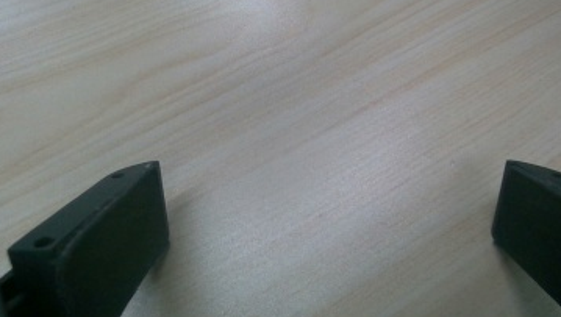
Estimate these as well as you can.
If I'm looking through this camera, how far away is the spot at pixel (418, 60), in mm? 128 millimeters
Where in the image can you see the pale wood-grain tabletop? If something is missing from the image, reply 'absent'. (293, 81)
Is the spot at pixel (57, 67) more distant from the camera than 200 millimeters? (Y/N) N
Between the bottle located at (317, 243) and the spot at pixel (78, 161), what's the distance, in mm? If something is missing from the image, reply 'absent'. absent
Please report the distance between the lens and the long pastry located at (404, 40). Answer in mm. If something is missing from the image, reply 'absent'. absent
